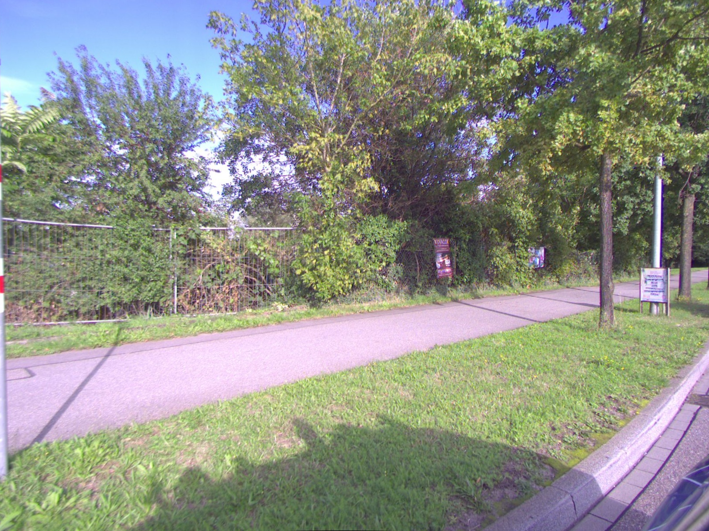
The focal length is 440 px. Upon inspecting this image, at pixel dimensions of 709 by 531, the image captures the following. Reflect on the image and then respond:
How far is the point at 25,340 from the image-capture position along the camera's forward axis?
19.3 feet

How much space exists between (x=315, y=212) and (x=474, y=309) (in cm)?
490

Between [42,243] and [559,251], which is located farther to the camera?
[559,251]

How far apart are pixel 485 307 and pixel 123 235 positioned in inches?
344

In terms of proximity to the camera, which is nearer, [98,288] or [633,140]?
[633,140]

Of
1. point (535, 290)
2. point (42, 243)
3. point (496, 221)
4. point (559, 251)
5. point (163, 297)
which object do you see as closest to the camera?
point (42, 243)

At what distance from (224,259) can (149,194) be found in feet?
6.72

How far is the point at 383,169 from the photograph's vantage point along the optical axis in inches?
485

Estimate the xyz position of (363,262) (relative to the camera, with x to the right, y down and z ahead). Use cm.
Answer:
(22, -7, 1099)

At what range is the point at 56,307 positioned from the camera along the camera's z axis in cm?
814

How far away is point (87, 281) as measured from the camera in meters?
8.29

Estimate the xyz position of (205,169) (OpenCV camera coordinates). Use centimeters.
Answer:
(-347, -217, 1017)

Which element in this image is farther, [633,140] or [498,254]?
[498,254]

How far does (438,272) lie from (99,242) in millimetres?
9016

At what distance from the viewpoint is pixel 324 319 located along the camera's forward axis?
29.0 feet

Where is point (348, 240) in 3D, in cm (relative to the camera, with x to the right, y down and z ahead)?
(-14, -56, 1005)

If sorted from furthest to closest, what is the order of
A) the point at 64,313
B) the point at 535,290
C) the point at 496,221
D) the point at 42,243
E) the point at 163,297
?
the point at 535,290, the point at 496,221, the point at 163,297, the point at 64,313, the point at 42,243

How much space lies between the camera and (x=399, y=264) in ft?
39.5

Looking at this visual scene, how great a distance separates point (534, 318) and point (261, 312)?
20.0ft

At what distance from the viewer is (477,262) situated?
15.0 metres

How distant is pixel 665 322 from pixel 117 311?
11.8m

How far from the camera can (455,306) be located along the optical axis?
11.5 m

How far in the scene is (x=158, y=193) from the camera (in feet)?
29.1
